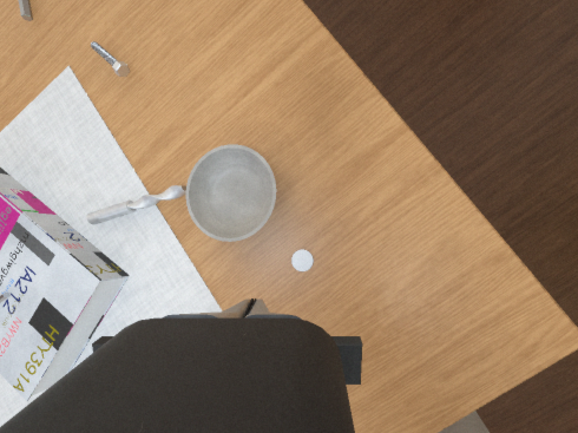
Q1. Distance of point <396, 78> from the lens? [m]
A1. about 1.127 meters

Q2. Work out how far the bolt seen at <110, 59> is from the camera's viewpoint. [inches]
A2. about 12.4 inches

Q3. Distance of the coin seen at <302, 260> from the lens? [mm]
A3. about 252 millimeters

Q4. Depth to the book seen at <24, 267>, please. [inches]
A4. about 11.5 inches

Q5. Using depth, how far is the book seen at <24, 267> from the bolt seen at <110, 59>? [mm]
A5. about 218 millimeters

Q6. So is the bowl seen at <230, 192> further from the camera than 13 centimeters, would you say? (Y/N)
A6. Y

